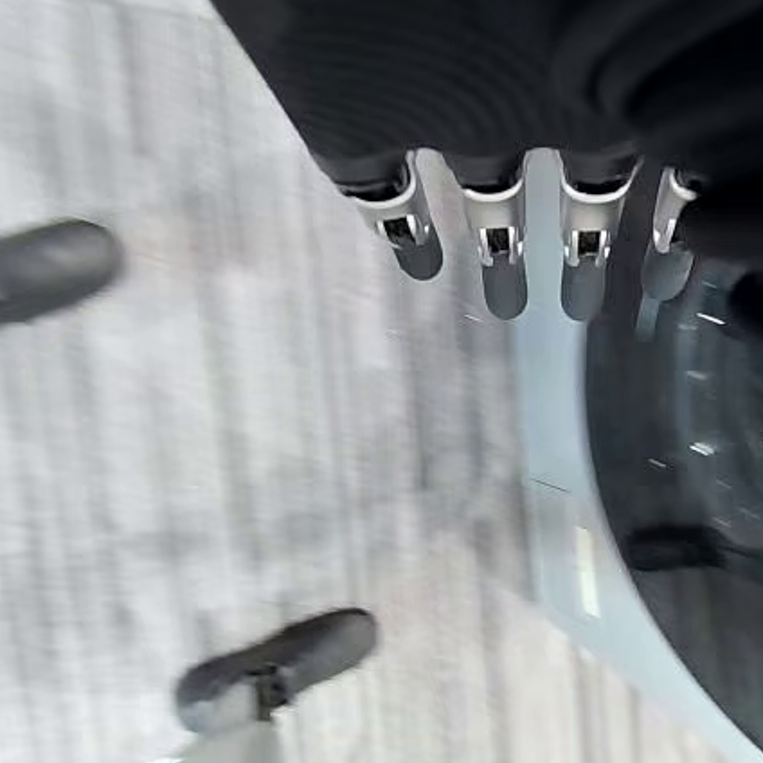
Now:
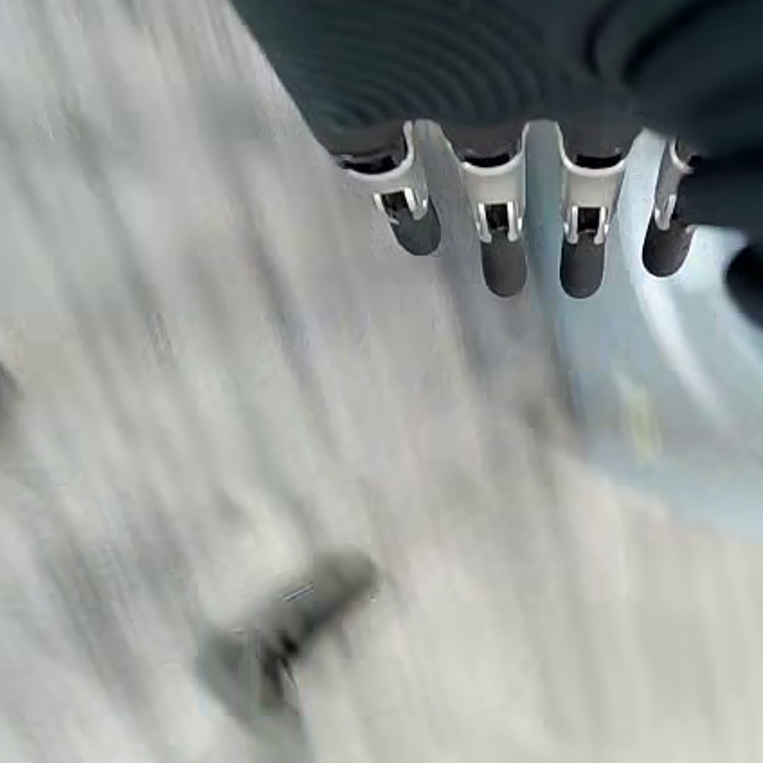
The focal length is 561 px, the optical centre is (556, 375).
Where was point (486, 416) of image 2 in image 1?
[425, 536]
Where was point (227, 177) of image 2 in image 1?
[180, 269]
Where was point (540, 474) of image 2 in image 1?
[480, 606]
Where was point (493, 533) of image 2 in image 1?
[417, 672]
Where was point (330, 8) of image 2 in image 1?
on the gripper
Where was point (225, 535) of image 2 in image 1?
[103, 649]
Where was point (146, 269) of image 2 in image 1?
[74, 352]
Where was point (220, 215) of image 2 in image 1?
[165, 305]
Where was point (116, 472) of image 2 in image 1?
out of view
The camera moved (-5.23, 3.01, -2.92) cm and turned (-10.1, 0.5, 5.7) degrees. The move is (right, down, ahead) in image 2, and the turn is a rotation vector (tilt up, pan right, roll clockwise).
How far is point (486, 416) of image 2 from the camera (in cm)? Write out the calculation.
Same point in image 1: (425, 536)
Lens distortion: small
Corrected for the turn = (425, 536) rotated by (10.1, -0.5, -5.7) degrees = (436, 445)
Disparity in x = 436 - 486 = -50 px
Pixels from centre = 436 - 556 = -120 px
Depth = (focal length · move right - pixels from centre · move ahead) / disparity = (561 · (-5.23) - (-120) · (-2.92)) / (-50) = (-2934.03 - 350.4) / (-50) = -3284.43 / (-50) = 65.7 cm
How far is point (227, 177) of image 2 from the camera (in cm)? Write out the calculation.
Same point in image 1: (180, 269)
Lens distortion: small
Corrected for the turn = (180, 269) rotated by (10.1, -0.5, -5.7) degrees = (142, 202)
Disparity in x = 142 - 227 = -85 px
Pixels from centre = 142 - 556 = -414 px
Depth = (focal length · move right - pixels from centre · move ahead) / disparity = (561 · (-5.23) - (-414) · (-2.92)) / (-85) = (-2934.03 - 1208.88) / (-85) = -4142.91 / (-85) = 48.7 cm
